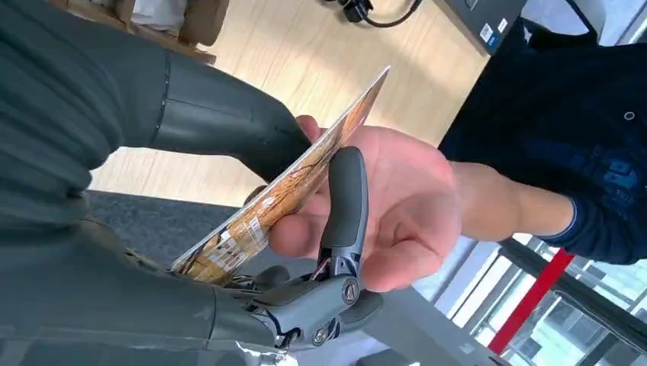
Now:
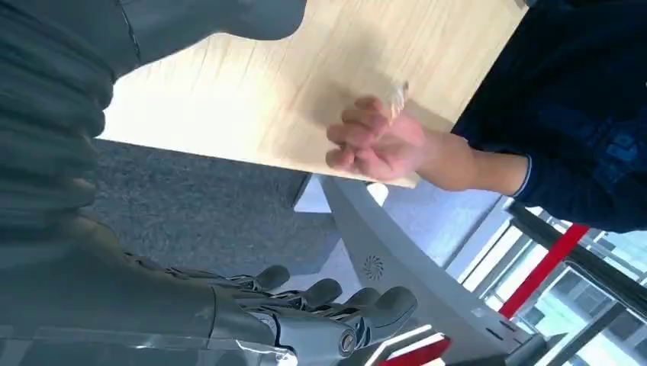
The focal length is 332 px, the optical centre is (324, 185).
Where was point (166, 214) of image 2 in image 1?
[149, 250]
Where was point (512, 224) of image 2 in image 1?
[500, 254]
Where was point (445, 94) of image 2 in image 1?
[417, 135]
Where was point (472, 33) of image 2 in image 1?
[438, 80]
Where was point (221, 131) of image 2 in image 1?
[192, 177]
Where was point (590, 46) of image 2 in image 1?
[551, 89]
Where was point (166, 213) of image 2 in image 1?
[149, 249]
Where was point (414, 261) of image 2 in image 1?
[401, 296]
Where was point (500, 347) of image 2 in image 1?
out of view
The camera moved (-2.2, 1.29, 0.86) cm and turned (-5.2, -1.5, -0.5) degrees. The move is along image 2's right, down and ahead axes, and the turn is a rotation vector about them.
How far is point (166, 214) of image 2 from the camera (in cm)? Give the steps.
Match in image 1: (149, 250)
Lens distortion: small
Corrected for the turn = (149, 250) rotated by (5.2, 1.5, 0.5) degrees = (162, 217)
Parallax in x = 162 - 166 = -4 px, too small to triangulate
Depth by eye: about 121.1 cm
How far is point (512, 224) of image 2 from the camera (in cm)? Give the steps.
Match in image 1: (500, 254)
Lens distortion: small
Corrected for the turn = (500, 254) rotated by (5.2, 1.5, 0.5) degrees = (508, 225)
Parallax in x = 508 - 512 = -4 px, too small to triangulate
Depth by eye: about 303.3 cm
